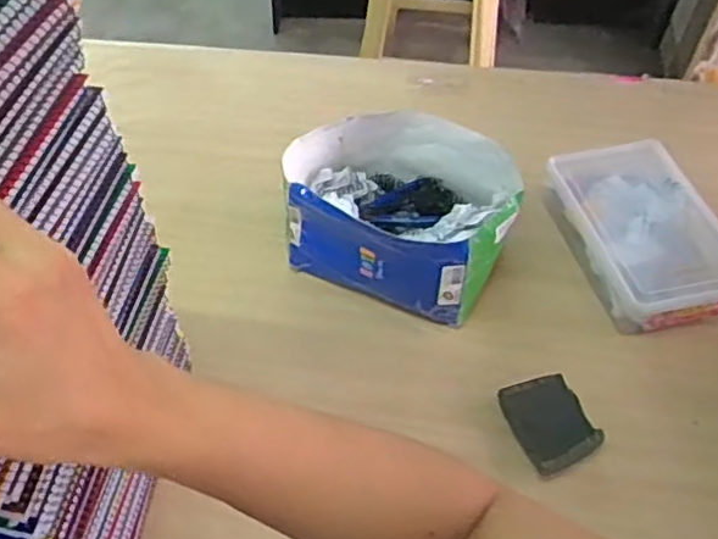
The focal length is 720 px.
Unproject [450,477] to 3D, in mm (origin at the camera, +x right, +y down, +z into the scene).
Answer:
(45, 105, 378)

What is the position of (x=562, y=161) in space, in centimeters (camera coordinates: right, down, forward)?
(27.0, -14.7, 100.0)

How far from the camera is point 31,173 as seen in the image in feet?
1.288

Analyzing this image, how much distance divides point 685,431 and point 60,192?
0.721 m

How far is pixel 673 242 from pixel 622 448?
27.6cm

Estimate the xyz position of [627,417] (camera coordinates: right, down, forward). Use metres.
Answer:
(0.289, 0.161, 0.837)

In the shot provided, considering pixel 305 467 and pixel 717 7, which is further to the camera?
pixel 717 7

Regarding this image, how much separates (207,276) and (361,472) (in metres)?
0.587

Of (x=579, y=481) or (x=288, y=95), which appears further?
(x=288, y=95)

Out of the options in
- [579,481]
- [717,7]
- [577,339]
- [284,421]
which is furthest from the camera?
[717,7]

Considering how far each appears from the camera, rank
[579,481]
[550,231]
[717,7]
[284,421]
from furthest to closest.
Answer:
[717,7], [550,231], [579,481], [284,421]

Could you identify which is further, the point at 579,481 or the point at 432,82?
the point at 432,82

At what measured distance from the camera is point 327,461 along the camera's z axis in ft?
1.130

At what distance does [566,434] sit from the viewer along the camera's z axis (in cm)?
78.1

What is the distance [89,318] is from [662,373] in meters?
0.769

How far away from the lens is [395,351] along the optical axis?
84.3cm

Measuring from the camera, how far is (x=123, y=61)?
46.91 inches

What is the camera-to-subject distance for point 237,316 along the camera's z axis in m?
0.867

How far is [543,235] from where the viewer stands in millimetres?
987

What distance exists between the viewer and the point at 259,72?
3.847ft

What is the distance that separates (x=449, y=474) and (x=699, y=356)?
617 mm

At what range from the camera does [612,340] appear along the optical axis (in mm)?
891

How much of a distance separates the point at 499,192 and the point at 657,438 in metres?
0.323
